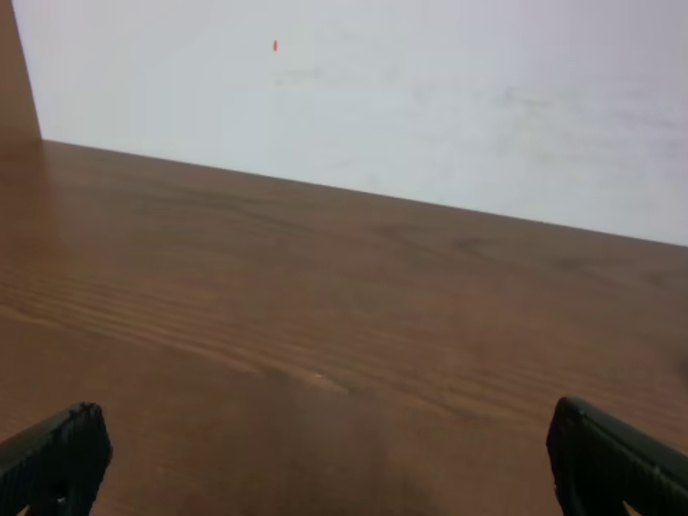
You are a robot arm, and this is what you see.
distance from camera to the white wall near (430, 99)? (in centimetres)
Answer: 56.2
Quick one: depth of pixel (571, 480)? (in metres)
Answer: 0.089
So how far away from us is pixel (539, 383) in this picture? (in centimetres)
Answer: 35.8
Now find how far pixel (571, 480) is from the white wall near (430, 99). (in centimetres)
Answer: 53.0
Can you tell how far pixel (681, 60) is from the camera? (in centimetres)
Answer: 50.6
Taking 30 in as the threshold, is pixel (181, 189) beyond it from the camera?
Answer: No.
